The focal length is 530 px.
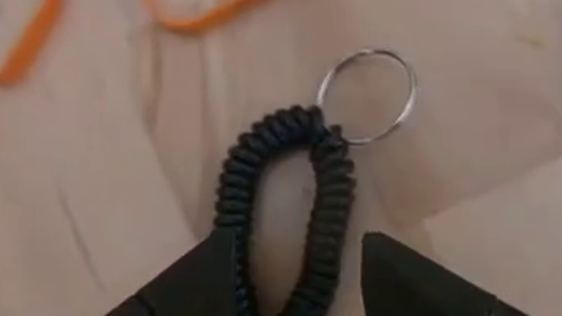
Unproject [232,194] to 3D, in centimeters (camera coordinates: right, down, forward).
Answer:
(-1.2, 0.9, 12.9)

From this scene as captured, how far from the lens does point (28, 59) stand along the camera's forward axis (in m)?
0.15

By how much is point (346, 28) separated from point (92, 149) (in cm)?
7.4

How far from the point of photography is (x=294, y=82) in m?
0.14

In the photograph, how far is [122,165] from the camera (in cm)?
13.8

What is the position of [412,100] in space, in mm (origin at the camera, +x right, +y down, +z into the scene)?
(32, -14, 130)

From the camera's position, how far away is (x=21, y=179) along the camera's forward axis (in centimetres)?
14.2

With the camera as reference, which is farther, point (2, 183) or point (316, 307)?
point (2, 183)

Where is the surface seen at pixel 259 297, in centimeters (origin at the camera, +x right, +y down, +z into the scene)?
(-0.5, 3.4, 12.8)

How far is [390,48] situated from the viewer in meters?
0.13

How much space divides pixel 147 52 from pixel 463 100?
8.2 centimetres

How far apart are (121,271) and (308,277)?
4.9 cm

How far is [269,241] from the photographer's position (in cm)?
13.0

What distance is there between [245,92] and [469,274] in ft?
0.23

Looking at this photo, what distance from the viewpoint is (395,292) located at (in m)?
0.09

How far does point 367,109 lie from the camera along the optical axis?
0.13 m

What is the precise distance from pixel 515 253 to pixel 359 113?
48mm

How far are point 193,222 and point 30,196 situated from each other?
0.05m

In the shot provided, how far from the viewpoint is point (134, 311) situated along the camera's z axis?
6.8 cm
